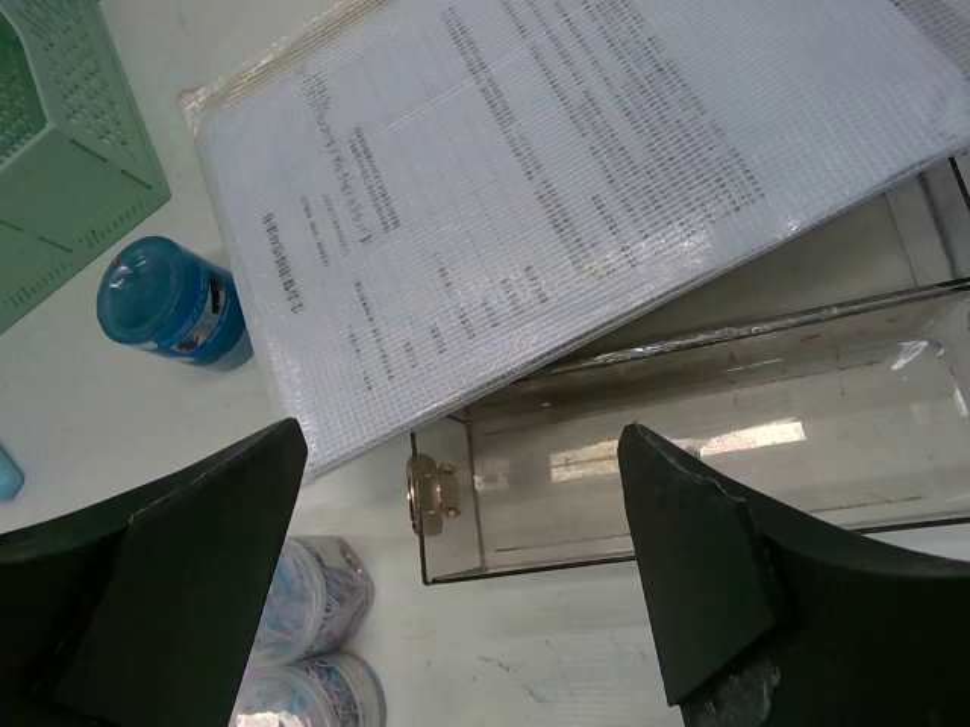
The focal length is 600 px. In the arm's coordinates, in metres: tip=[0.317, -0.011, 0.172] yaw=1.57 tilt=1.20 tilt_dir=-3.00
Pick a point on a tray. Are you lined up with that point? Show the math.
Tray: at (605, 456)
Where the gripper would land, going straight down: (580, 494)
Error right in the image ≈ 0.012 m
Error up in the image ≈ 0.017 m
Image right, in the arm's axes = (cos(yaw), sin(yaw)) = (cos(1.57), sin(1.57)) = (0.001, 1.000)
Image up, in the arm's axes = (-sin(yaw), cos(yaw)) = (-1.000, 0.001)
Move = error right * image right + error up * image up = 0.012 * (0.001, 1.000) + 0.017 * (-1.000, 0.001) = (-0.017, 0.012) m
Goal = tip + move = (0.317, -0.011) + (-0.017, 0.012) = (0.300, 0.001) m
Distance to move = sqrt((-0.017)^2 + 0.012^2) = 0.021 m
Lined up (within 0.02 m)? 0.021 >= 0.02, so no
